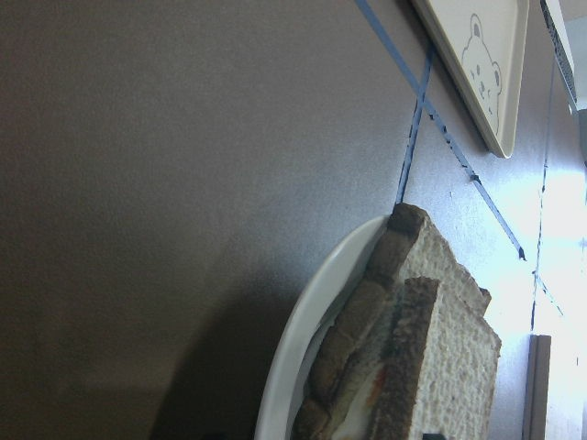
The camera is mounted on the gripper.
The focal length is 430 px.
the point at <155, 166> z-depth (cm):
14.3
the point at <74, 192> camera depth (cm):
12.3
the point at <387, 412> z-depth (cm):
14.1
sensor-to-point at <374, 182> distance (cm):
25.0
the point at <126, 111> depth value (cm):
13.5
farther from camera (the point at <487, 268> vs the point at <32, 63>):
point at <487, 268>
